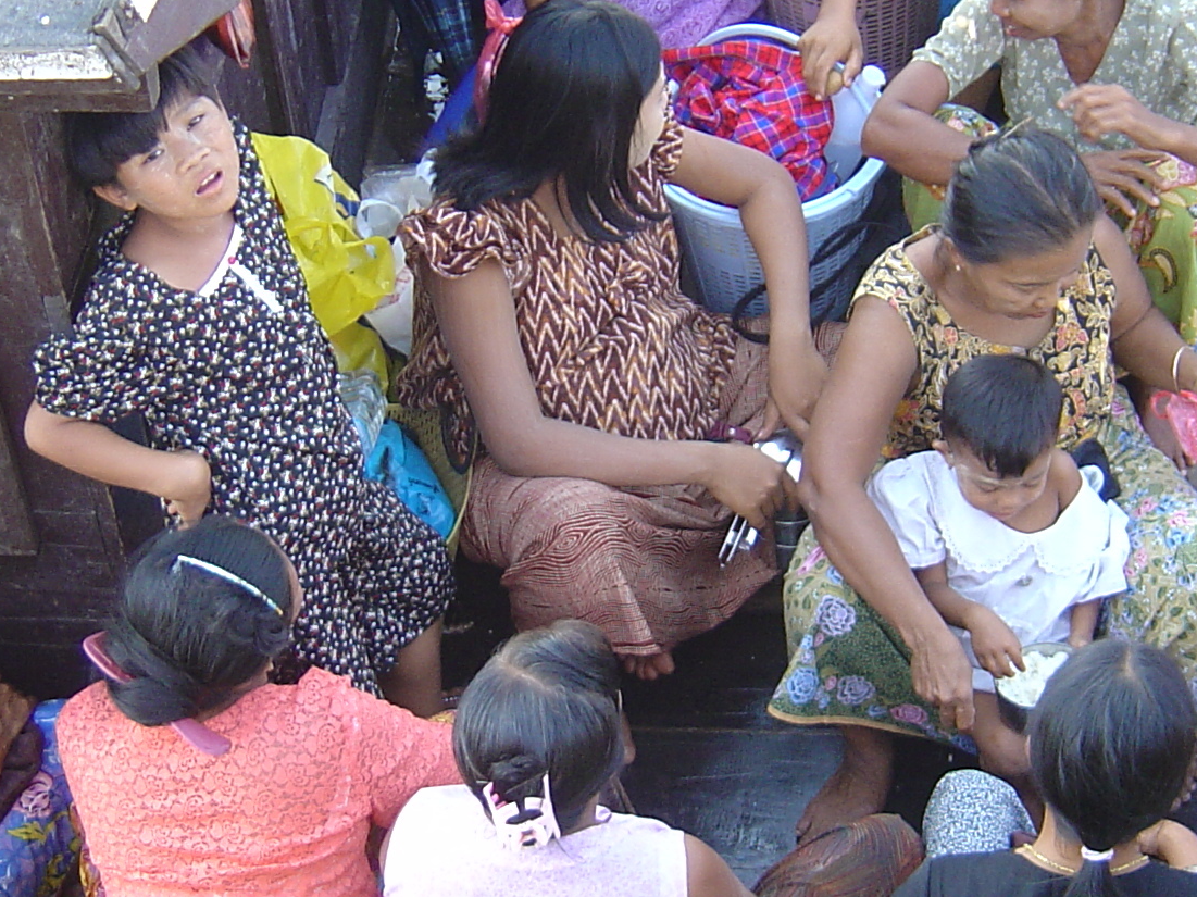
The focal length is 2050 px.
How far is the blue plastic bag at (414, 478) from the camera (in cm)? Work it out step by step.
Opposite edges: (368, 449), (455, 522)
Actual span ≈ 20.6 cm
Span in pixels = √((455 - 368)² + (522 - 449)²) = 114 px
Distance = focal length × actual span / span in pixels = 2050 × 20.6 / 114 = 370.4 cm
